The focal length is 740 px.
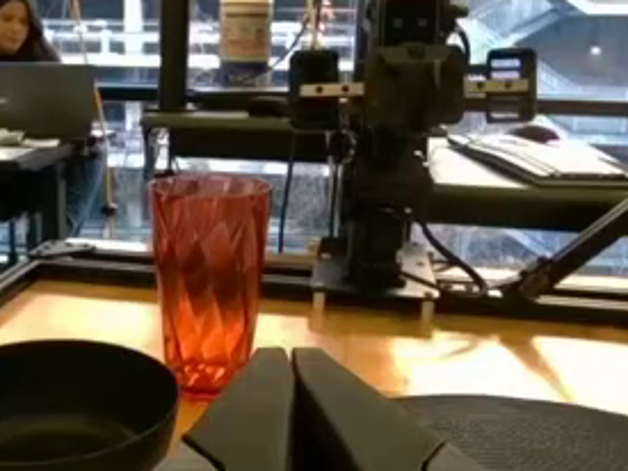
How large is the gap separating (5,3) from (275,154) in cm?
180.6

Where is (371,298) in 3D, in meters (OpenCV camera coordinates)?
(0.054, 0.064, 0.770)

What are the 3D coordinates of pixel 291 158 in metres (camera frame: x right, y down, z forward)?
(-0.039, -0.114, 1.114)

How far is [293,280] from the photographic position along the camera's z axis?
805mm

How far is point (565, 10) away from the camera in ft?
10.503

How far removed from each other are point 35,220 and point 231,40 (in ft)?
3.980

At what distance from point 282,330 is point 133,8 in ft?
9.315

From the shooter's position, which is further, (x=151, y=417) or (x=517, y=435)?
(x=517, y=435)

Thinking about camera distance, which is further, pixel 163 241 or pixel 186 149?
pixel 186 149

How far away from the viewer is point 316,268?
811 millimetres

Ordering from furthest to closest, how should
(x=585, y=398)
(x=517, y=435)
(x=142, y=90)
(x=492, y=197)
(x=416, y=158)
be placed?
1. (x=142, y=90)
2. (x=492, y=197)
3. (x=416, y=158)
4. (x=585, y=398)
5. (x=517, y=435)

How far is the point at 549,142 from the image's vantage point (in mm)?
1434

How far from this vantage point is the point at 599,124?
3288mm

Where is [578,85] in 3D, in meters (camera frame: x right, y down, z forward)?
(1.075, -0.618, 3.269)

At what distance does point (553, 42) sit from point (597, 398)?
113.20 inches

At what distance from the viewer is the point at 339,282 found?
30.80 inches

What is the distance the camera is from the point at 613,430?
0.549 m

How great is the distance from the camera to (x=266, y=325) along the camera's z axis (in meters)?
0.713

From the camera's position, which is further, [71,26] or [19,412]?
[71,26]

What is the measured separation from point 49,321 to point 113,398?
0.232 metres

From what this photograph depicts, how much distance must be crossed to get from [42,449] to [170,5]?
34.57 inches

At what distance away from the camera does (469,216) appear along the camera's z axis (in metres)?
1.085

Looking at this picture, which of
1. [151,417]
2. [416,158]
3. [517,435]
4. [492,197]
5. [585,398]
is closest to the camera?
[151,417]
